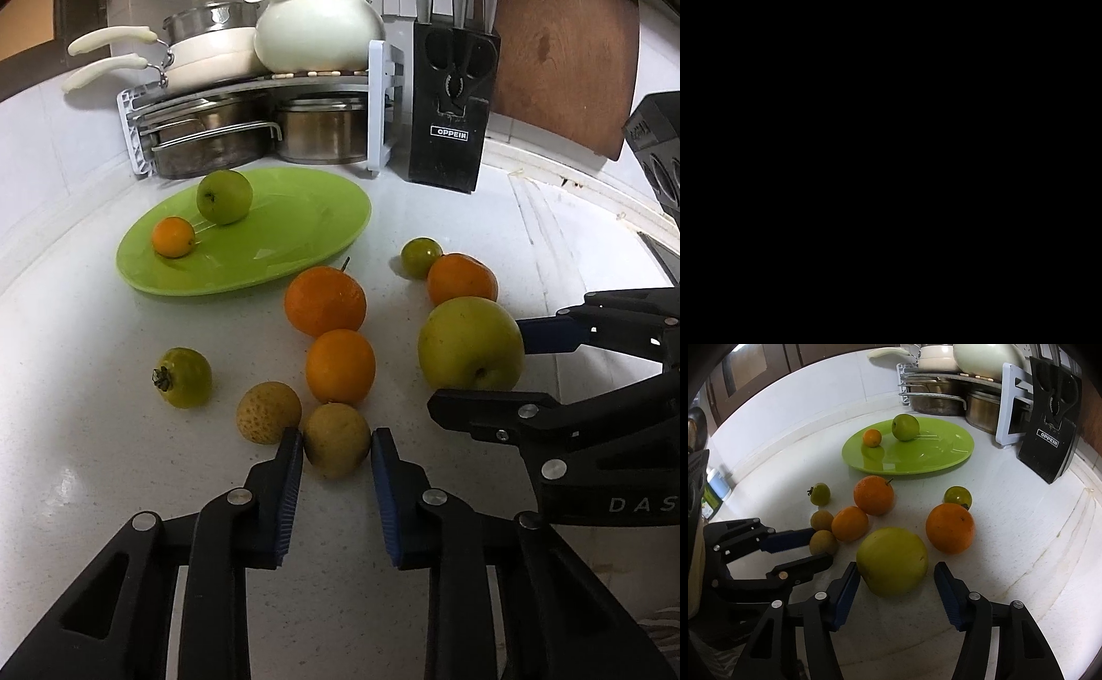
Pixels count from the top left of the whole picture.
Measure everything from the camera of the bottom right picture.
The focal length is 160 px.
Input: Length of the straight line joining the white desk seen at x=1011, y=525 and the bigger orange seen at x=949, y=528 (centimeters)?
Output: Approx. 8.9cm.
Input: please estimate depth for point x=787, y=598
[centimeters]
Output: Approx. 8.2cm.
Input: How far from the camera would you say the green plate seen at x=942, y=458 is (centimeters)?
Output: Approx. 20.0cm.
Input: How far is point x=932, y=594 from me, looking through this camera (centimeters)?
Output: Approx. 11.5cm.
Input: Measure the straight-line distance from the small green tomato seen at x=958, y=497 to the green plate seen at x=942, y=458. [centimeters]
Output: Approx. 8.6cm.
